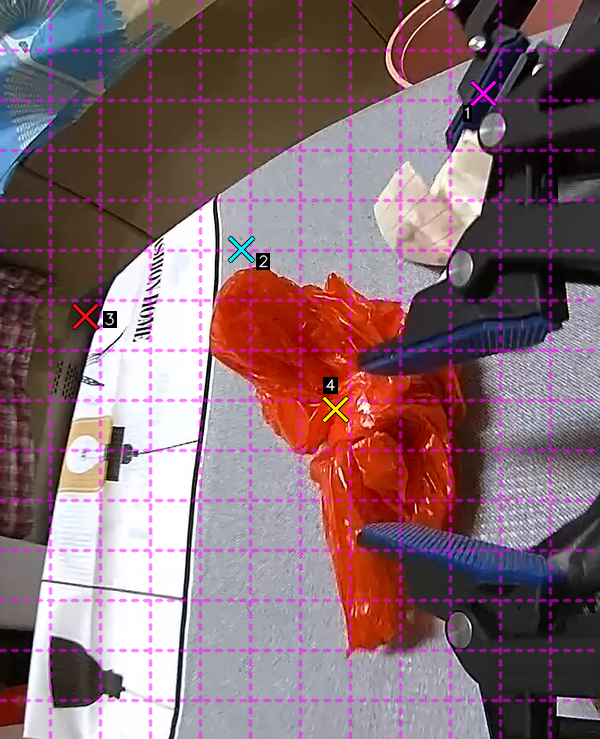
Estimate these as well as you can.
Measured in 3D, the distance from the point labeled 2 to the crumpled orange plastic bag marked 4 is 19.8 centimetres.
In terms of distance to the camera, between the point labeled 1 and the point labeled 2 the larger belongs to the point labeled 2.
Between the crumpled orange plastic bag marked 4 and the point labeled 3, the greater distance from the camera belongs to the point labeled 3.
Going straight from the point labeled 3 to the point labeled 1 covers 123.3 centimetres.
